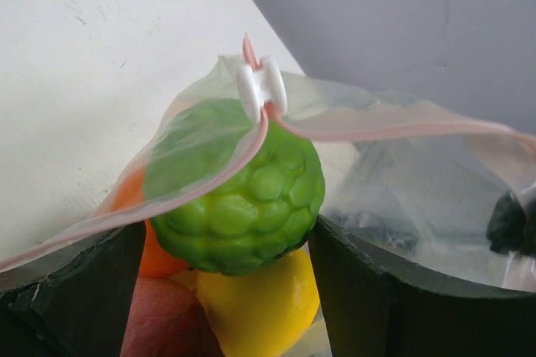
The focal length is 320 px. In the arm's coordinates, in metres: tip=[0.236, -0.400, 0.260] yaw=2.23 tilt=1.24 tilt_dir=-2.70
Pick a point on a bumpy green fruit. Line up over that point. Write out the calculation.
Bumpy green fruit: at (236, 208)
Where the gripper would land: (225, 221)
Offset right in the picture ≈ -0.017 m, ignoring height (the point only appears right of the landing spot because of the viewpoint)
Offset up in the picture ≈ -0.003 m
Picture right, in the arm's axes = (cos(yaw), sin(yaw)) = (cos(2.23), sin(2.23)) = (-0.612, 0.790)
Picture up, in the arm's axes = (-sin(yaw), cos(yaw)) = (-0.790, -0.612)
Move = offset right · picture right + offset up · picture up = -0.017 · (-0.612, 0.790) + (-0.003) · (-0.790, -0.612) = (0.013, -0.012) m
Target = tip + move = (0.236, -0.400) + (0.013, -0.012) = (0.249, -0.412) m
Distance to move = √(0.013² + (-0.012)²) = 0.018 m
Lined up to begin with (within 0.02 m)? 0.018 < 0.02, so yes
